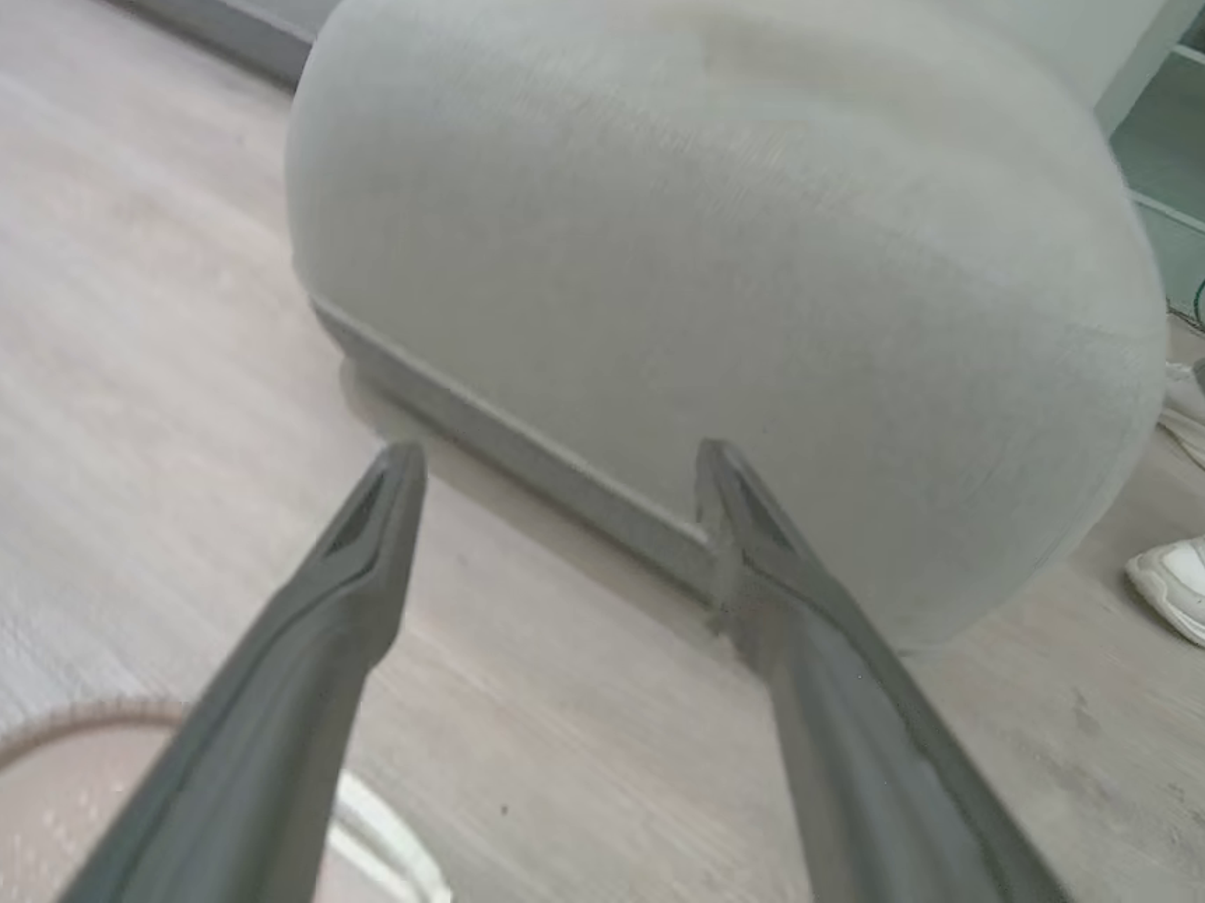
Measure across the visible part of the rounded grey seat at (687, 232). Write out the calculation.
True span ≈ 56.3 cm
Edge pixels: (316, 42), (1135, 462)
Span in pixels = √((1135 − 316)² + (462 − 42)²) = 920 px
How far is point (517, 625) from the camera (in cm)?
52.2
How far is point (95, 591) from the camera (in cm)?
45.9
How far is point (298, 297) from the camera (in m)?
0.762
